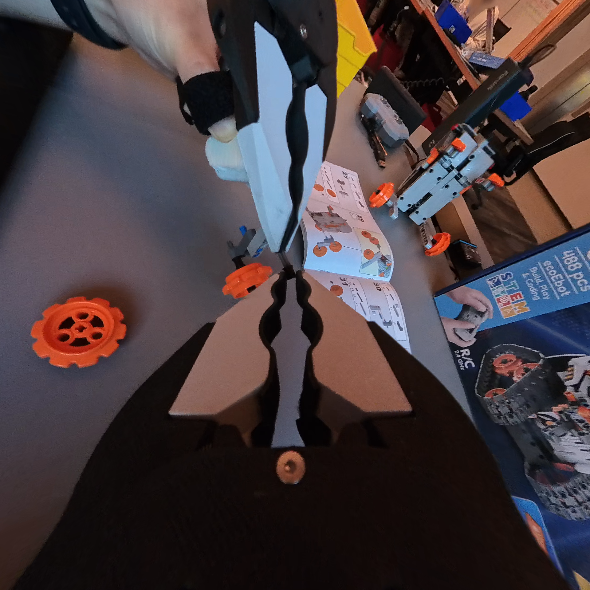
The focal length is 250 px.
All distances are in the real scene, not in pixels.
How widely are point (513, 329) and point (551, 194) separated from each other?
6971 millimetres

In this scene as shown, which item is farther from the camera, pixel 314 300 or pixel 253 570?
pixel 314 300

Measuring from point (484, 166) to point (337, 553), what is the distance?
1.385 ft

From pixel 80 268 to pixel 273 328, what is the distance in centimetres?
13.9

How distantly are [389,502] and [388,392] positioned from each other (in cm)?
2.8

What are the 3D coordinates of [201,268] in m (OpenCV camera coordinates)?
(-0.074, -0.021, 0.196)

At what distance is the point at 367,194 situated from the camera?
0.367 metres

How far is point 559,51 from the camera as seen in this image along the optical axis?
13.013 ft

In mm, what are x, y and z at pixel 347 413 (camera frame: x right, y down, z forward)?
(14, 31, 65)

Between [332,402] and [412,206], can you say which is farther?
[412,206]

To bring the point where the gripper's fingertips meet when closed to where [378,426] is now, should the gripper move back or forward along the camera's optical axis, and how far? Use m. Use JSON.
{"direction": "back", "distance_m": 0.092}

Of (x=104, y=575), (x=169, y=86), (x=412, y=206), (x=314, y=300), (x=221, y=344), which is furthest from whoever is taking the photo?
(x=412, y=206)

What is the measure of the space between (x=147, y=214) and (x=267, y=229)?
0.373ft

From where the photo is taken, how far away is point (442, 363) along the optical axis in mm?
294

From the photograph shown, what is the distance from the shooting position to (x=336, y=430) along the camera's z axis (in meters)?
0.074

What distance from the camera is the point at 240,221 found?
0.233 metres

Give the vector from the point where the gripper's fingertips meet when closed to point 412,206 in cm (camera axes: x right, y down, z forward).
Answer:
(17.7, -11.9, 21.7)

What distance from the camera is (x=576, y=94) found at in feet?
15.261

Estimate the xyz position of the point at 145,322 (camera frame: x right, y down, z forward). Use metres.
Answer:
(-0.098, 0.018, 0.162)

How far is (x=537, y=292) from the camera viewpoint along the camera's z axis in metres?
0.244

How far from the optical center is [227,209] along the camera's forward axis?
231 mm

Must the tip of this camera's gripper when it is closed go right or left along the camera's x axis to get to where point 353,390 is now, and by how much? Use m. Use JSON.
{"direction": "right", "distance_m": 0.018}

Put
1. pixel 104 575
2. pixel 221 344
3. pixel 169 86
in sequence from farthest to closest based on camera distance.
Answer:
pixel 169 86, pixel 221 344, pixel 104 575

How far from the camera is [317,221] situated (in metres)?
0.266

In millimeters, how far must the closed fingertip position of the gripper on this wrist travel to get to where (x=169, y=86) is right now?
265

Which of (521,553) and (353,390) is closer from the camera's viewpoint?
(521,553)

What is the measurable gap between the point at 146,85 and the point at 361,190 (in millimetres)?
274
